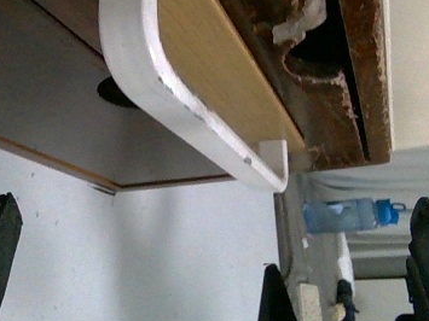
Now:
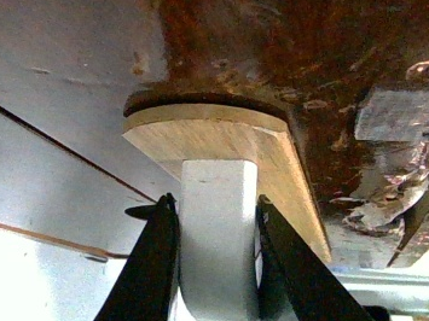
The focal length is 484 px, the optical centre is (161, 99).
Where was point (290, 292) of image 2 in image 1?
on the gripper
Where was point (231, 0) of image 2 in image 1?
out of view
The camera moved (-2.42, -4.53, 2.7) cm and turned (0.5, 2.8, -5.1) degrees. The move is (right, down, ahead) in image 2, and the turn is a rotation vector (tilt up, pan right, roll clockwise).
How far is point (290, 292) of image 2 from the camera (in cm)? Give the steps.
Match in image 1: it moves with the camera, so can't triangulate
Estimated depth ≈ 7.2 cm
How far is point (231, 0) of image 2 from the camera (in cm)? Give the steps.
Match in image 1: out of view, so can't triangulate
Estimated depth ≈ 5.3 cm
